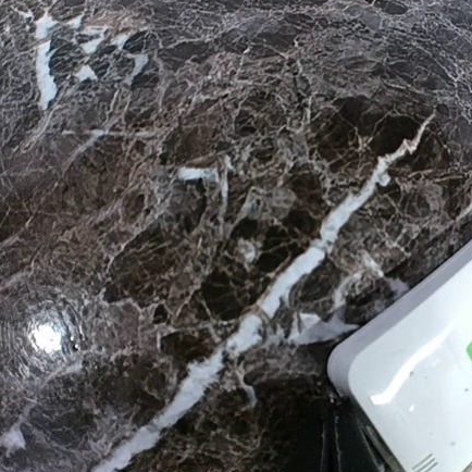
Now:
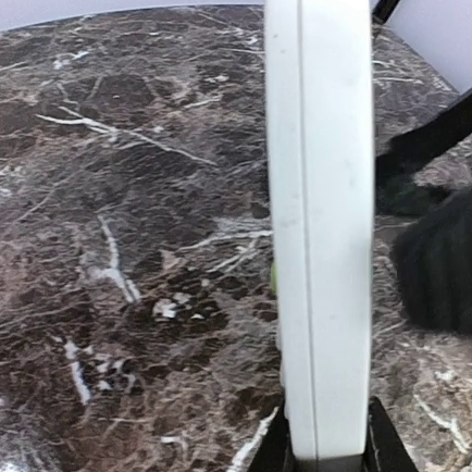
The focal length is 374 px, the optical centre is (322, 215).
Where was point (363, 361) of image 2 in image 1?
moved
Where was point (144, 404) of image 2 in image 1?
[155, 103]
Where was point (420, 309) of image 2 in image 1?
on the gripper
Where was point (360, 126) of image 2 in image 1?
moved
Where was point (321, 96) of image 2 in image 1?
moved
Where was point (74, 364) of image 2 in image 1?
[43, 46]
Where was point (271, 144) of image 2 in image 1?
moved
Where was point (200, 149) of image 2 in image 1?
out of view
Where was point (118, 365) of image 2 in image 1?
[120, 41]
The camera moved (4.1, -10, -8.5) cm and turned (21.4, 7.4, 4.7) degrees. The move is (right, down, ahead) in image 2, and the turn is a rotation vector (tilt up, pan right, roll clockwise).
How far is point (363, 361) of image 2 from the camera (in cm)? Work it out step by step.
Same point in image 1: it moved, so can't triangulate
Depth: about 5.9 cm
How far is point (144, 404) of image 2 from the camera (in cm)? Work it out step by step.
Same point in image 1: (155, 103)
Lens distortion: too large to triangulate
Depth: about 18.0 cm
